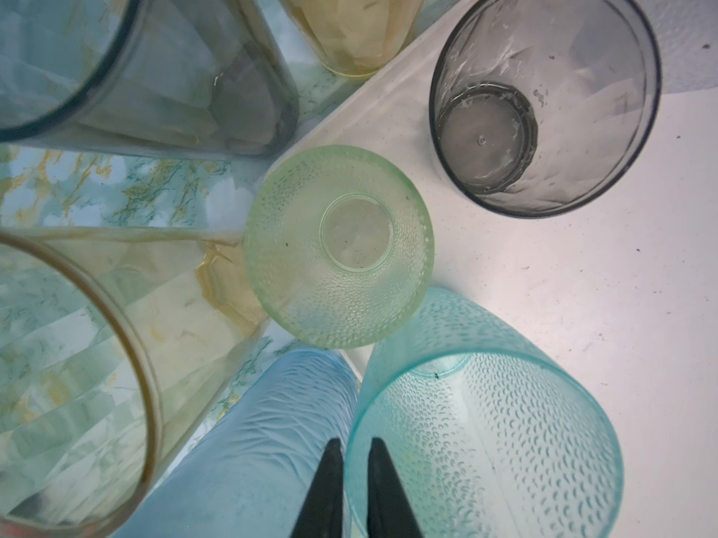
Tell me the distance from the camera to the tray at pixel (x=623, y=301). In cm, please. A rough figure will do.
19cm.

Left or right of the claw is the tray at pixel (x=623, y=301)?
Right.

